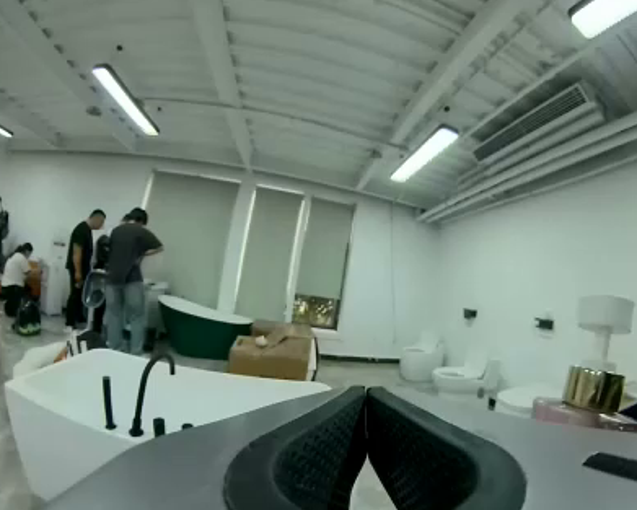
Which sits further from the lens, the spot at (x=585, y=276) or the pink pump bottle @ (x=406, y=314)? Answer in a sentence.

I can't spot any pink pump bottle.

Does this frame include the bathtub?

yep

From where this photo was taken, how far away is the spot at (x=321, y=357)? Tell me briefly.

Maybe 3.44 m.

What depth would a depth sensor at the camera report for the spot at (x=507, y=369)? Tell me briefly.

Somewhere near 1.93 m.

